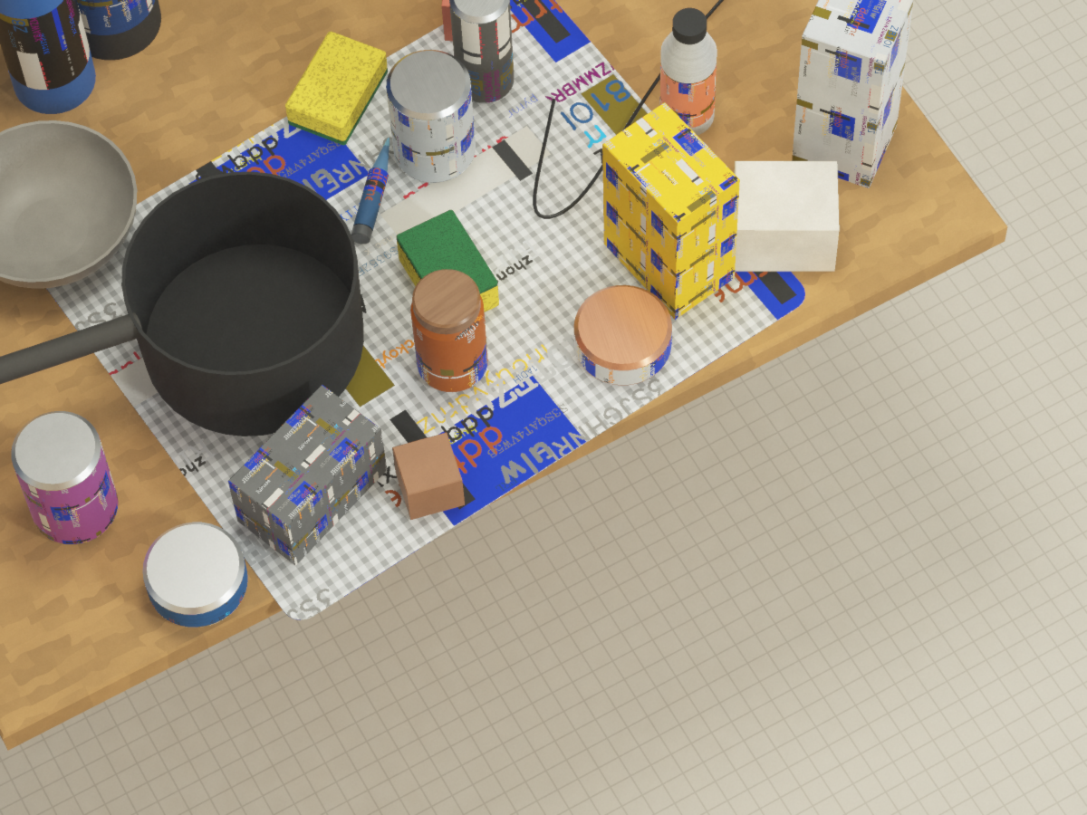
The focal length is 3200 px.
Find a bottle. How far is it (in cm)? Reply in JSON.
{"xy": [689, 70], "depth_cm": 280.6}
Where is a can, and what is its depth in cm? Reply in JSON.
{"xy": [431, 115], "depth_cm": 278.4}
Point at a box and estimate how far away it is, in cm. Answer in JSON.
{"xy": [669, 210], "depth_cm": 266.7}
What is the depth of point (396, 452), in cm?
269.6
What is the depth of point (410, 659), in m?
3.316
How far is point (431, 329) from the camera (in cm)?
268.4
